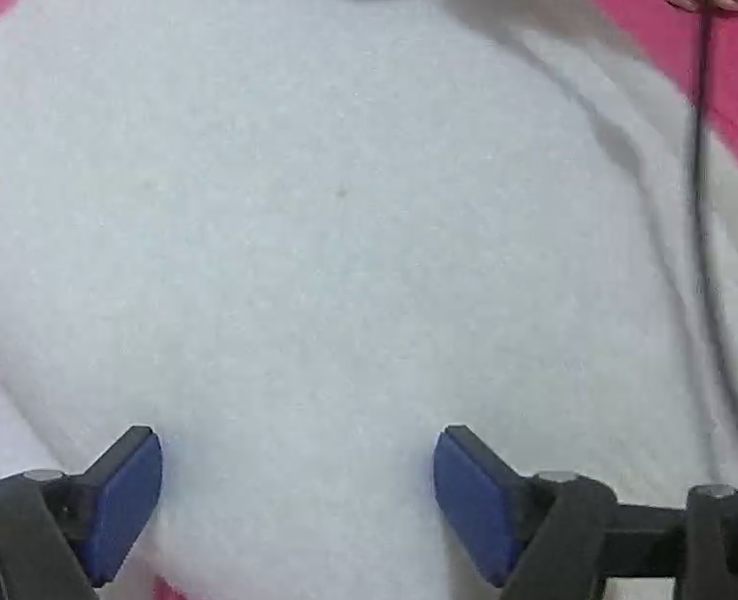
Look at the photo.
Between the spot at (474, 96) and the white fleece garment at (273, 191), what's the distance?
Roughly 0.062 m.
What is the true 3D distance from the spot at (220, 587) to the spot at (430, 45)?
Roughly 0.151 m.
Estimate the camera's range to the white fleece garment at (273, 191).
Roughly 0.171 m.
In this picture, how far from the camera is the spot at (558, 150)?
Roughly 0.189 m.
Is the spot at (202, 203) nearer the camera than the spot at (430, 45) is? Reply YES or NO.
YES.
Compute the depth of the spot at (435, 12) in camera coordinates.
Roughly 0.202 m.
